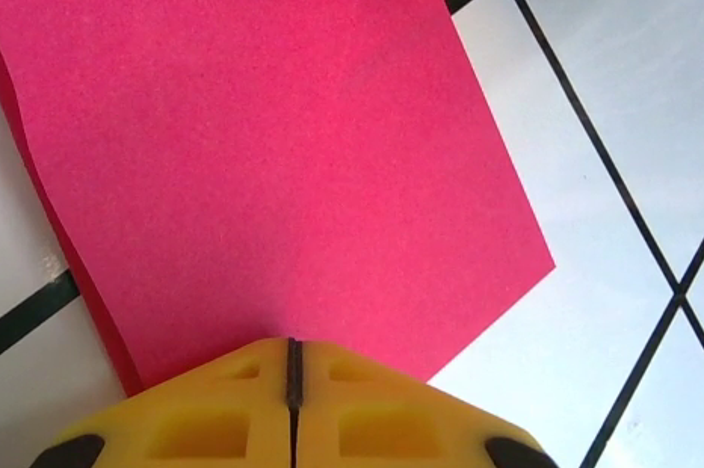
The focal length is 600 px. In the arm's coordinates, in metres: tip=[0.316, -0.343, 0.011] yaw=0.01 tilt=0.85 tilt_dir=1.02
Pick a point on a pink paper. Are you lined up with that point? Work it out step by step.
Pink paper: at (269, 157)
Going straight down, the gripper lands at: (278, 368)
Gap right in the image ≈ -0.003 m
Gap up in the image ≈ 0.035 m
Image right, in the arm's axes = (cos(yaw), sin(yaw)) = (cos(0.01), sin(0.01)) = (1.000, 0.010)
Image up, in the arm's axes = (-sin(yaw), cos(yaw)) = (-0.010, 1.000)
Move = gap right × image right + gap up × image up = -0.003 × (1.000, 0.010) + 0.035 × (-0.010, 1.000) = (-0.003, 0.035) m
Goal = tip + move = (0.316, -0.343) + (-0.003, 0.035) = (0.313, -0.308) m
Distance to move = √((-0.003)² + 0.035²) = 0.035 m
Lined up (within 0.02 m)? 0.035 ≥ 0.02, so no
